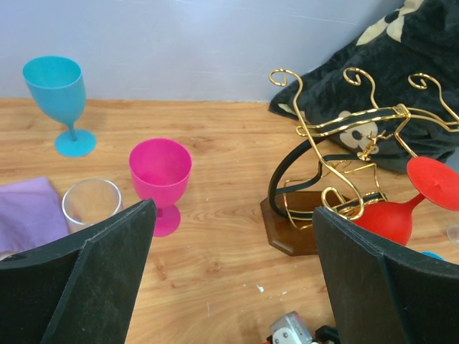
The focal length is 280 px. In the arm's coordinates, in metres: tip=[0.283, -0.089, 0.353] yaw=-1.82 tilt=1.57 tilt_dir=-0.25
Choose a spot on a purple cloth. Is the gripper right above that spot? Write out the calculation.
Purple cloth: pixel (32, 220)
Spot straight below the gripper: (184, 333)
Offset right in the image ≈ -0.250 m
Offset up in the image ≈ 0.128 m
Image right, in the arm's axes = (cos(yaw), sin(yaw)) = (cos(-1.82), sin(-1.82)) = (-0.247, -0.969)
Image up, in the arm's axes = (-sin(yaw), cos(yaw)) = (0.969, -0.247)
Move = offset right × image right + offset up × image up = -0.250 × (-0.247, -0.969) + 0.128 × (0.969, -0.247) = (0.186, 0.211) m
New position = tip + move = (0.283, -0.089) + (0.186, 0.211) = (0.469, 0.122) m
Distance to move = √(0.186² + 0.211²) = 0.281 m
Lined up (within 0.02 m)? 0.281 ≥ 0.02, so no
